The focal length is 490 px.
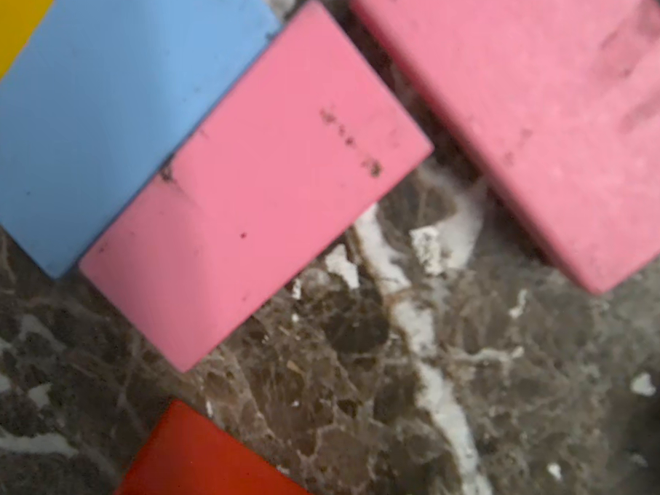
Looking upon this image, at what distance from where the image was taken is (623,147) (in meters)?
0.08

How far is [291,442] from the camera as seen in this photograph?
0.11 metres

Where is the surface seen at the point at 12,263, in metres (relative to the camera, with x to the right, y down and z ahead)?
(-0.072, 0.003, 0.103)

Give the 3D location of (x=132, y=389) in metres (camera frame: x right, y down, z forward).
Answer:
(-0.047, 0.032, 0.109)

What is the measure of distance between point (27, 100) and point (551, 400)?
0.11 m

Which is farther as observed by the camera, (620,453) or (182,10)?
(620,453)

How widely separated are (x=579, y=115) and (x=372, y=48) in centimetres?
3.5

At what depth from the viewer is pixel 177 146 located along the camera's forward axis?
0.08 m

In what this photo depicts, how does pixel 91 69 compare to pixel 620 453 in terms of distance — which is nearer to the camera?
pixel 91 69

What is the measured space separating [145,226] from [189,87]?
23 mm

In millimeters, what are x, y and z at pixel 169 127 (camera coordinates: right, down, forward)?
(-27, -18, 80)

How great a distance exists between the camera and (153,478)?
3.38 inches

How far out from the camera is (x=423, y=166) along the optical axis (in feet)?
0.31

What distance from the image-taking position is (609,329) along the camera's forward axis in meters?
0.10

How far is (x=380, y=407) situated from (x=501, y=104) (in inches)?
2.45

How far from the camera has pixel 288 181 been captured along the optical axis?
0.08 meters

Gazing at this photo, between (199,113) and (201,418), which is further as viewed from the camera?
(201,418)

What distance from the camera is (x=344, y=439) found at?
0.361 feet

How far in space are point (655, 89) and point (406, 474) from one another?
0.271ft

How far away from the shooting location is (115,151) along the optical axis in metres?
0.08

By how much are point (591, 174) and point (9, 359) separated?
0.12 m
